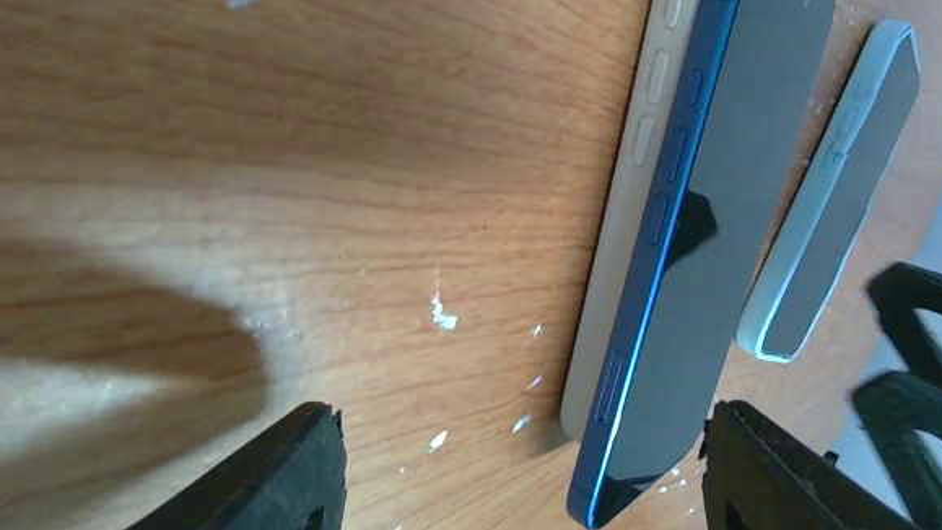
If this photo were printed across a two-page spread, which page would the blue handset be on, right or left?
right
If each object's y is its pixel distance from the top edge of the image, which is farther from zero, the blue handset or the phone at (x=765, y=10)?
the blue handset
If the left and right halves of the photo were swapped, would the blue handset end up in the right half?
no
